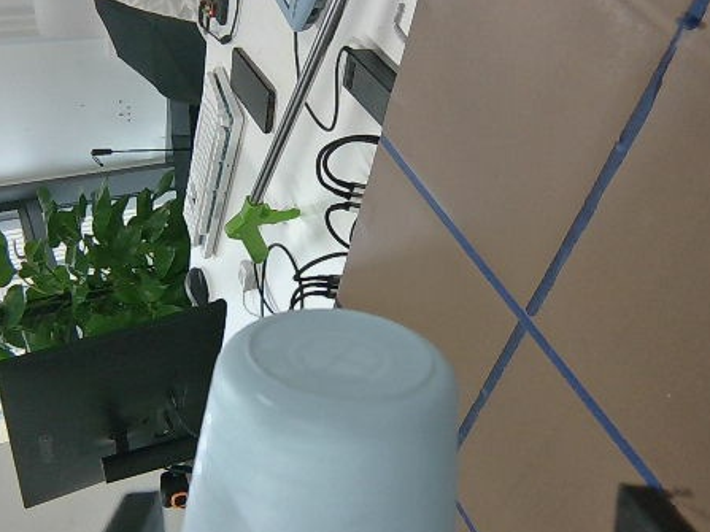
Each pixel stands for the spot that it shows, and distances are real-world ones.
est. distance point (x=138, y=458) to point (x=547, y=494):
0.746 metres.
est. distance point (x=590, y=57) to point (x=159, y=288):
2.648 metres.
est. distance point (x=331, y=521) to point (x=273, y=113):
1.012 metres.
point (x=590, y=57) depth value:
0.464 metres.
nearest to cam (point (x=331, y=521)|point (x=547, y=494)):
Point (x=331, y=521).
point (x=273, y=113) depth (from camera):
1.115 metres.
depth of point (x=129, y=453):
1.142 metres.
